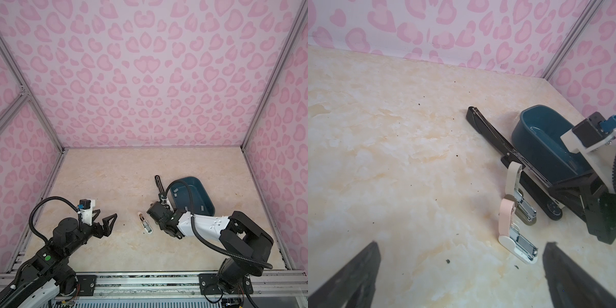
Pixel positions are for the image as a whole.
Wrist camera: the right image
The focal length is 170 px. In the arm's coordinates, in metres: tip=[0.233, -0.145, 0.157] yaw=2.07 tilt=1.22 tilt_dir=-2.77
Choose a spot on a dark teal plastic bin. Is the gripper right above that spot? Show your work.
Dark teal plastic bin: at (534, 146)
Going straight down, the gripper lands at: (417, 289)
Gap right in the picture ≈ 0.203 m
Gap up in the picture ≈ 0.226 m
Picture right, in the arm's axes = (cos(yaw), sin(yaw)) = (cos(2.07), sin(2.07)) = (-0.479, 0.878)
Picture up, in the arm's axes = (-sin(yaw), cos(yaw)) = (-0.878, -0.479)
Move = gap right * picture right + gap up * picture up = 0.203 * (-0.479, 0.878) + 0.226 * (-0.878, -0.479) = (-0.296, 0.070) m
Target = tip + move = (0.233, -0.145) + (-0.296, 0.070) = (-0.063, -0.075) m
Length of the move = sqrt((-0.296)^2 + 0.070^2) = 0.304 m
Lined up (within 0.02 m)? 0.304 >= 0.02, so no
